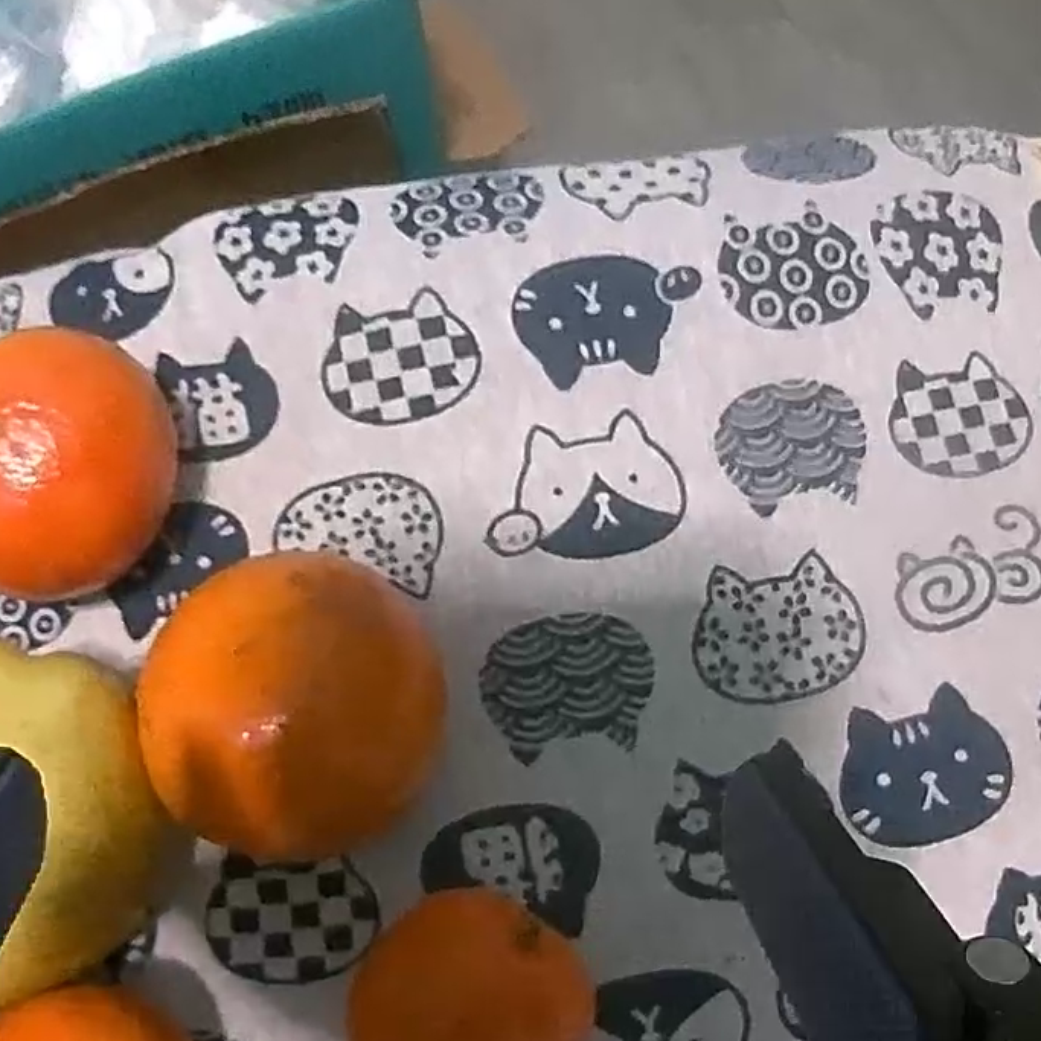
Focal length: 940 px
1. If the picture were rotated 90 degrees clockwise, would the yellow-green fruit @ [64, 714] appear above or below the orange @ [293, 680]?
above
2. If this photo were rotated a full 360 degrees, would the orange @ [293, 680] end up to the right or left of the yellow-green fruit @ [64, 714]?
right
